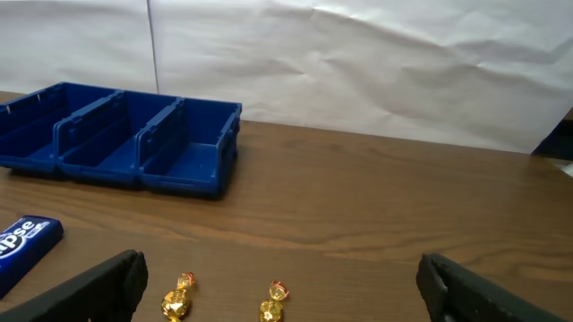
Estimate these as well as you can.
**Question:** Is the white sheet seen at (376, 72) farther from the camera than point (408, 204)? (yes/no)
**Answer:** yes

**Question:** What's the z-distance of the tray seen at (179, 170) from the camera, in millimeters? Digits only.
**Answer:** 432

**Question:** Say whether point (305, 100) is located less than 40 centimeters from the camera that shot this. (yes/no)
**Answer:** no

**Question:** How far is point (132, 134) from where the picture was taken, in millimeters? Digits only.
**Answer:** 503

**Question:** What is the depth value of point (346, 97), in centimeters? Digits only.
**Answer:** 58.9

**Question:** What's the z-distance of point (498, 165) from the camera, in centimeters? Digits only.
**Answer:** 56.8

